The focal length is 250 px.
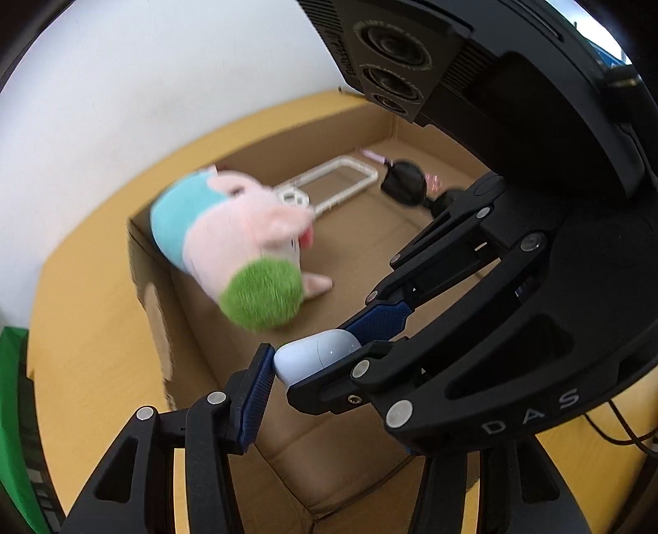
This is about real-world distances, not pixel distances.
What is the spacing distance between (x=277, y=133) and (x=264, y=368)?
28.3 cm

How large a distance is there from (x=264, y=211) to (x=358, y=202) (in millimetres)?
161

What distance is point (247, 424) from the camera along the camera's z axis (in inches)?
2.84

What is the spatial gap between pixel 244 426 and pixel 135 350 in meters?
0.24

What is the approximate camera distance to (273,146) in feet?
0.92

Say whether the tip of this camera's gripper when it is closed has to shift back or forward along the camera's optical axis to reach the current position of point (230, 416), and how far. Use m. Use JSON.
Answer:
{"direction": "back", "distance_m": 0.058}

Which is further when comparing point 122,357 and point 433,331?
point 122,357

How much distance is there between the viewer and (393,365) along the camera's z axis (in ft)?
0.22

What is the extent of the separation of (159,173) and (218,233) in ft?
1.60

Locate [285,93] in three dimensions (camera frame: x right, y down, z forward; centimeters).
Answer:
(-12.6, -58.9, 61.7)

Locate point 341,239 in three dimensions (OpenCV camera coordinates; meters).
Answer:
(0.017, -0.047, 0.271)

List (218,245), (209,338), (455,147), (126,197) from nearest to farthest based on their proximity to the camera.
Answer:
(218,245), (209,338), (455,147), (126,197)

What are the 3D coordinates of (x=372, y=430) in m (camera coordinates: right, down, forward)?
(0.035, 0.112, 0.166)

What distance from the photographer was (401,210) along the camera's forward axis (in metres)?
0.29

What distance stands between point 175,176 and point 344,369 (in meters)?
0.55

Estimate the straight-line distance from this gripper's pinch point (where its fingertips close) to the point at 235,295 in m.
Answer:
0.08

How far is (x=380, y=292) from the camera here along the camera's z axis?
4.61 inches

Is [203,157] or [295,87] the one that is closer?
[203,157]

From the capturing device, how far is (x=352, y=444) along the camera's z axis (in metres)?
0.16

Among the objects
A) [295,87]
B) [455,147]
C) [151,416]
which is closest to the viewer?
[151,416]

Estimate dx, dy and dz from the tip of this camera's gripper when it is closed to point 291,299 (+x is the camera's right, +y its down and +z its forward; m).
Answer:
(-0.023, -0.023, 0.042)

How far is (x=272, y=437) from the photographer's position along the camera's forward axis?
16.6cm

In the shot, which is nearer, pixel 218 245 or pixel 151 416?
pixel 151 416

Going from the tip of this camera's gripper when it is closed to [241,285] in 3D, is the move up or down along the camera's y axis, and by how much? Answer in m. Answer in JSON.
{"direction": "up", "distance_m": 0.033}

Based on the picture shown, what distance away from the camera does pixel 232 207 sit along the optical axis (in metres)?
0.18

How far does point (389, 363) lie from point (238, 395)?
5.5cm

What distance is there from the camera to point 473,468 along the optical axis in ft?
0.45
